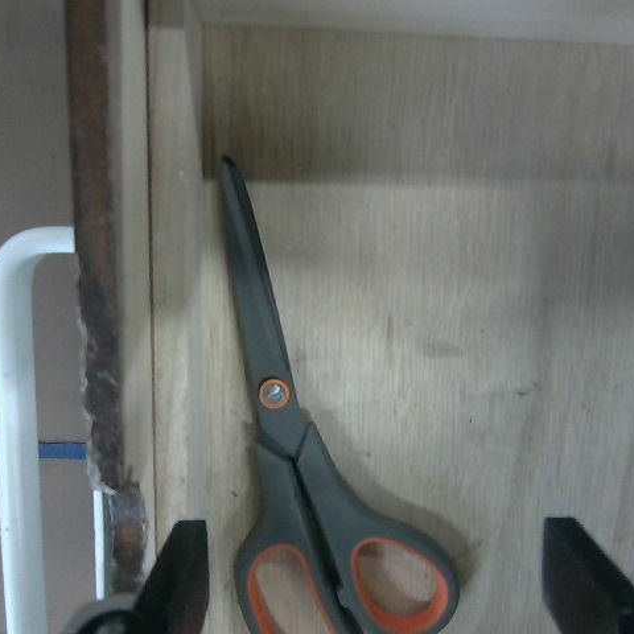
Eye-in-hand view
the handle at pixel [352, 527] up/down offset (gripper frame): Down: 0.9 inches.
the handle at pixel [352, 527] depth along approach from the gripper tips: 2.3 inches.
